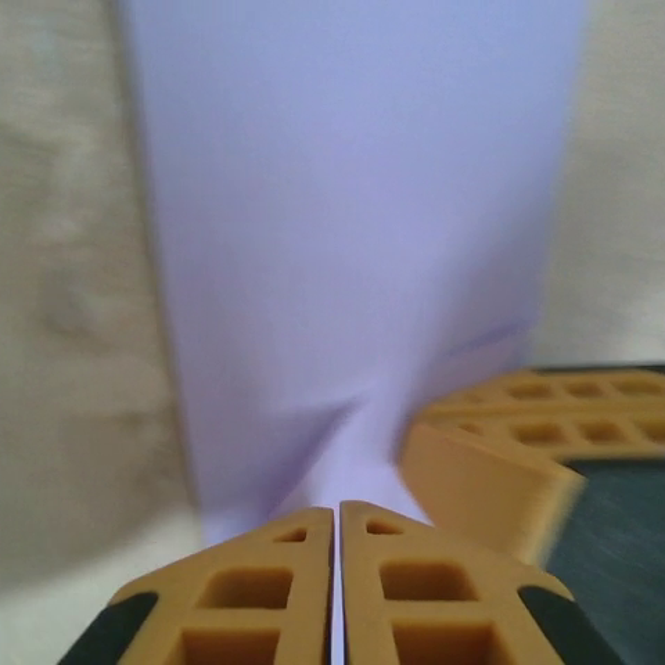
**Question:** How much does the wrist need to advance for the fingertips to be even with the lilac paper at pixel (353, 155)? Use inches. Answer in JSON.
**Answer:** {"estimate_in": 0.9}

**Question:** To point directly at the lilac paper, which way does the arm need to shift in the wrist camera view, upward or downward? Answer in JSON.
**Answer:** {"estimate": "up"}

